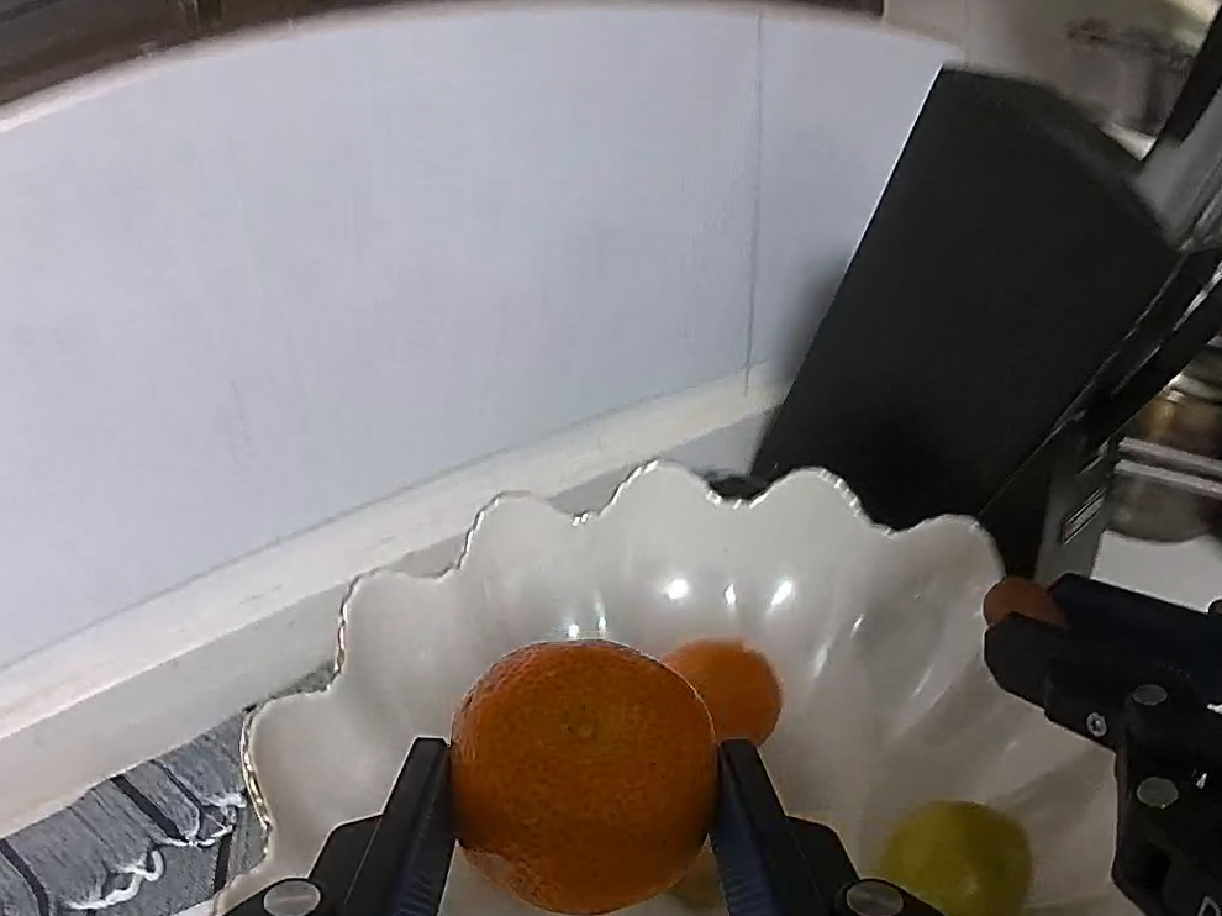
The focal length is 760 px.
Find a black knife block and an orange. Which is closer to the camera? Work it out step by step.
Black knife block: at (1011, 268), depth ≈ 21.3 cm
Orange: at (586, 780), depth ≈ 10.2 cm
Compare the depths: 10.2 < 21.3
Answer: orange
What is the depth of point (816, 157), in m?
0.331
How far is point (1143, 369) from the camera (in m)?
0.198
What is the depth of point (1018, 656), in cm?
14.5
